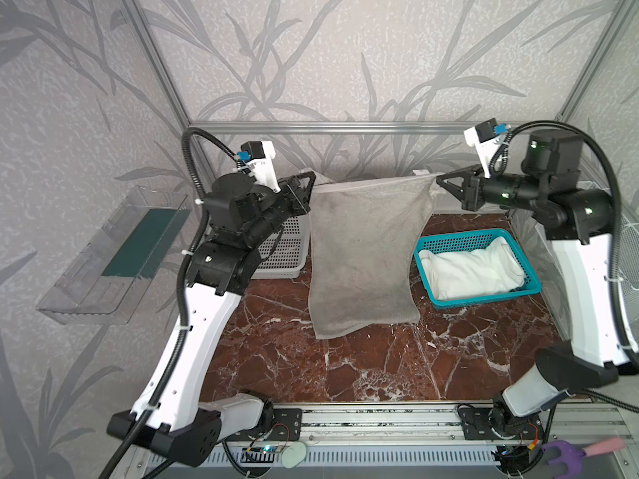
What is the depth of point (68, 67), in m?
0.589
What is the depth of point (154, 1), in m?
0.727
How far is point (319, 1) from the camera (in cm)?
73.6
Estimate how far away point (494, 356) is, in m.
0.872
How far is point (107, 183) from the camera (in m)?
0.682
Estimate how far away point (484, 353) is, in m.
0.882
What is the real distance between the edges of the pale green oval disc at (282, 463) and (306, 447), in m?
0.063
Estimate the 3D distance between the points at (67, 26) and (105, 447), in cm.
90.5
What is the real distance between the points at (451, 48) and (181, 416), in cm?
100.0
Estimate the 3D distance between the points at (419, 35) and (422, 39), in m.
0.013
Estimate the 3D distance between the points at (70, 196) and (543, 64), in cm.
120.9
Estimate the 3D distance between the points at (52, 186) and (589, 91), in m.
1.329
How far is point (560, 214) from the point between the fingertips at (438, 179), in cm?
24.3
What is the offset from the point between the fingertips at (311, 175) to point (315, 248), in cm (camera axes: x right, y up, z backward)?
-2.1, -15.4, -19.4
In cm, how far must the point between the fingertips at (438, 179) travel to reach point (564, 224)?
24.9
